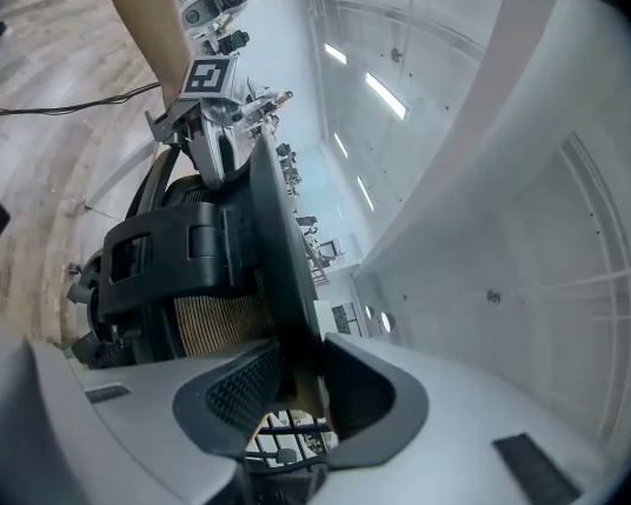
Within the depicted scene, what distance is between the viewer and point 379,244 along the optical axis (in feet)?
10.26

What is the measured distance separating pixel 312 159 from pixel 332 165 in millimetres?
795

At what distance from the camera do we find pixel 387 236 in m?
2.57

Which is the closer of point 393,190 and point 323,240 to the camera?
point 393,190

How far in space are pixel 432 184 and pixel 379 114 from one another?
375.2cm

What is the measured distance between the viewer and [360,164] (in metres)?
5.65

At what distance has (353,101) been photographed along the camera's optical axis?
439.3 cm

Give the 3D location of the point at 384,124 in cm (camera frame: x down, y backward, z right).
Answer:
(-311.9, -363.9, 173.6)

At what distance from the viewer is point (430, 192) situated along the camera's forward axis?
51.90 inches

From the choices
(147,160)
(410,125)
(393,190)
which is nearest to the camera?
(147,160)

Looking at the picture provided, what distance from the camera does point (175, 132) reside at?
17.2cm

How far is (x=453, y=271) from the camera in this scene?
3033 millimetres

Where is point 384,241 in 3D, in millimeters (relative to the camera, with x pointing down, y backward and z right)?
(-170, -2836, 1135)

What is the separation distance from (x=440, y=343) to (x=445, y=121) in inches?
194.14

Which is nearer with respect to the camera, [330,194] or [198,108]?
[198,108]

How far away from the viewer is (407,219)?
1.85 metres

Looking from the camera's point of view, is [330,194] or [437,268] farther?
[330,194]

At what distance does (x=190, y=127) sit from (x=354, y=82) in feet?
19.55

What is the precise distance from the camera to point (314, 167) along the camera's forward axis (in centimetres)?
620.2

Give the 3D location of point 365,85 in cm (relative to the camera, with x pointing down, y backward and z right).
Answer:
(-425.8, -343.5, 136.2)

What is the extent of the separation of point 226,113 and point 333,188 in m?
6.35

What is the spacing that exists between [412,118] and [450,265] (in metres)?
2.95

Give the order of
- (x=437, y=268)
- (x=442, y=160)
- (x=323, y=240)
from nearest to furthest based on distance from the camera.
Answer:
(x=442, y=160) → (x=437, y=268) → (x=323, y=240)
